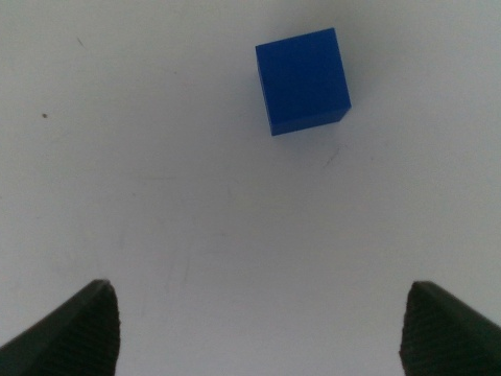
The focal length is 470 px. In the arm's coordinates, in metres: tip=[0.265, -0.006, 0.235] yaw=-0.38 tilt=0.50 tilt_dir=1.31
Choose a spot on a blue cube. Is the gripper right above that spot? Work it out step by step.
Blue cube: at (302, 74)
Spot straight below the gripper: (263, 279)
Gap right in the picture: about 0.025 m
Gap up in the picture: about 0.124 m
Picture right, in the arm's axes = (cos(yaw), sin(yaw)) = (cos(-0.38), sin(-0.38)) = (0.929, -0.371)
Picture up, in the arm's axes = (-sin(yaw), cos(yaw)) = (0.371, 0.929)
Move = gap right * picture right + gap up * picture up = 0.025 * (0.929, -0.371) + 0.124 * (0.371, 0.929) = (0.069, 0.106) m
Target = tip + move = (0.265, -0.006) + (0.069, 0.106) = (0.334, 0.100) m
Length of the move = sqrt(0.069^2 + 0.106^2) = 0.126 m
Lined up (within 0.02 m)? 0.126 >= 0.02, so no
